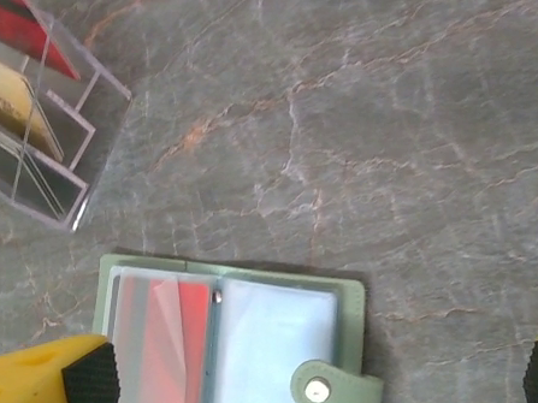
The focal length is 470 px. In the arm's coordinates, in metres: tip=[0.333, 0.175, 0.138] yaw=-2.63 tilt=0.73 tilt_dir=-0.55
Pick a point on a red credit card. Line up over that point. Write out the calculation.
Red credit card: at (164, 357)
Where the gripper would land: (433, 301)
Offset right in the picture ≈ -0.135 m
Offset up in the picture ≈ -0.031 m
Picture right, in the arm's axes = (cos(yaw), sin(yaw)) = (cos(-2.63), sin(-2.63)) = (-0.872, -0.490)
Picture up, in the arm's axes = (-sin(yaw), cos(yaw)) = (0.490, -0.872)
Move = offset right × picture right + offset up × picture up = -0.135 × (-0.872, -0.490) + (-0.031) × (0.490, -0.872) = (0.103, 0.093) m
Target = tip + move = (0.333, 0.175) + (0.103, 0.093) = (0.436, 0.268) m
Distance to move = √(0.103² + 0.093²) = 0.139 m
Already lined up (within 0.02 m)? 0.139 ≥ 0.02, so no
